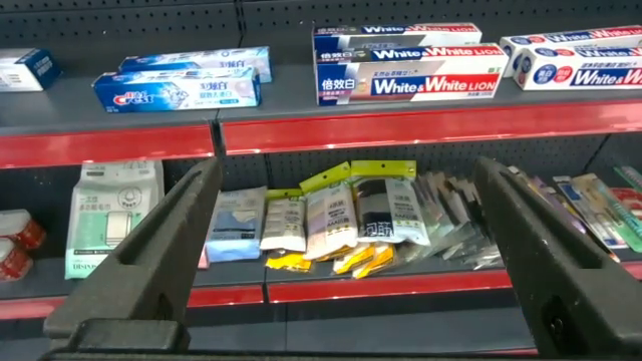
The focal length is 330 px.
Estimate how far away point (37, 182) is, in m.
0.824
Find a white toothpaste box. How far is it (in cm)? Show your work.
Position in the image: (592, 68)
Edges: (577, 47), (577, 88)
Size in pixels = 88 − 47 = 41 px
Actual size ≈ 5.1 cm
Distance from the camera = focal length × actual size / size in pixels = 330 × 5.1 / 41 = 41.0 cm
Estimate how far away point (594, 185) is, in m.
0.899
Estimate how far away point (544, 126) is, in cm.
42.2
